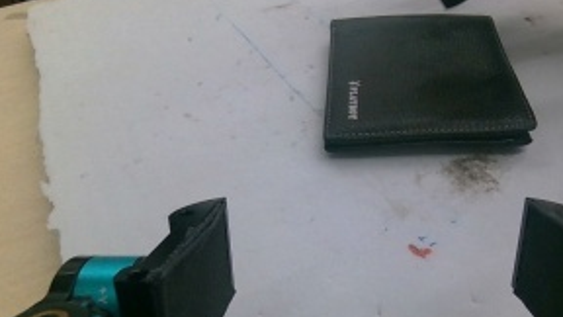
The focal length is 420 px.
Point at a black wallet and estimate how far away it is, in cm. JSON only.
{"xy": [423, 87], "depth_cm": 21.4}
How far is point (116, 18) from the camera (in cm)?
32.0
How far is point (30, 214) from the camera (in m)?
0.209
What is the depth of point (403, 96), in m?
0.211
